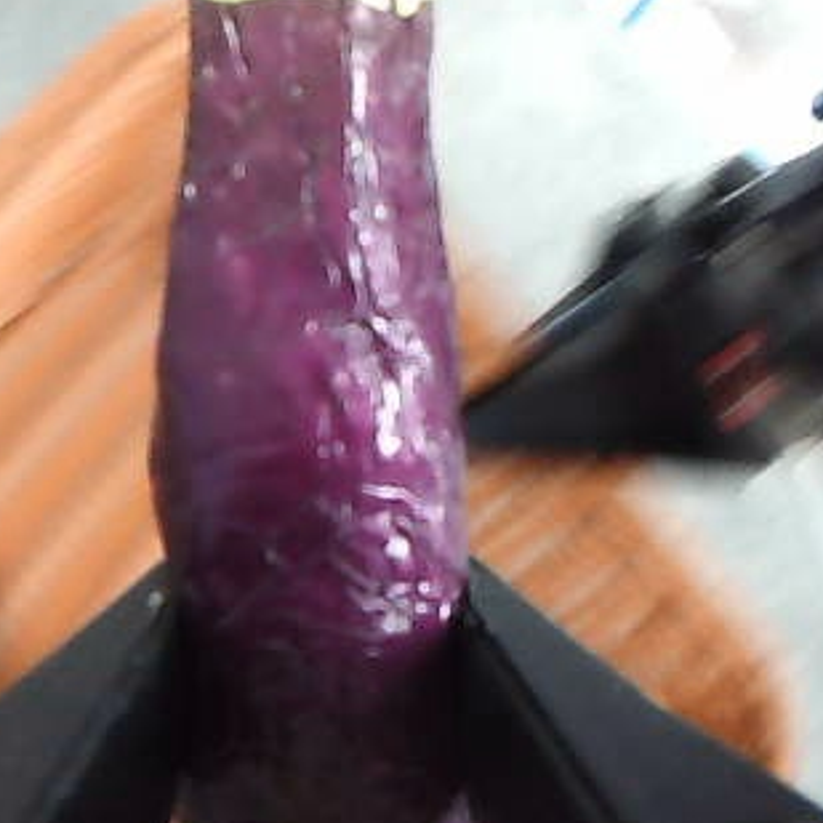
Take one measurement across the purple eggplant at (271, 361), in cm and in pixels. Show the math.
Actual span ≈ 2.8 cm
Edges: (158, 370), (452, 348)
Span in the image = √((452 − 158)² + (370 − 348)²) = 295 px
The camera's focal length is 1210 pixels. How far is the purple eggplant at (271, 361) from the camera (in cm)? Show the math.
Depth = focal length × actual span ÷ span in the image = 1210 × 2.8 ÷ 295 = 11.5 cm
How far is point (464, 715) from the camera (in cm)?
11.6
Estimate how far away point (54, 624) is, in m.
0.442
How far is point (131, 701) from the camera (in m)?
0.102
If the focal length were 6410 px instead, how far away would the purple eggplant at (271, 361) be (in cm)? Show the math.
Depth = focal length × actual span ÷ span in the image = 6410 × 2.8 ÷ 295 = 60.8 cm
